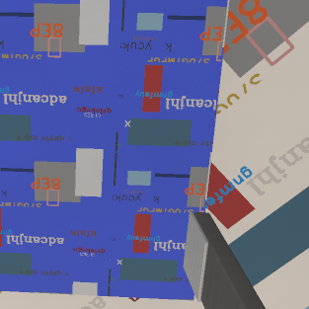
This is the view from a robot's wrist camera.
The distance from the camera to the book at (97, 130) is 0.30 m.
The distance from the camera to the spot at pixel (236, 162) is 0.32 m.
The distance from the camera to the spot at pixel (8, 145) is 0.29 m.
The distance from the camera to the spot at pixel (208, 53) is 0.29 m.
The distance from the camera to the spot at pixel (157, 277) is 0.33 m.
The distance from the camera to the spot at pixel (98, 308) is 0.35 m.
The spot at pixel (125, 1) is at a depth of 0.27 m.
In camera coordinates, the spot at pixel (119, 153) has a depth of 0.30 m.
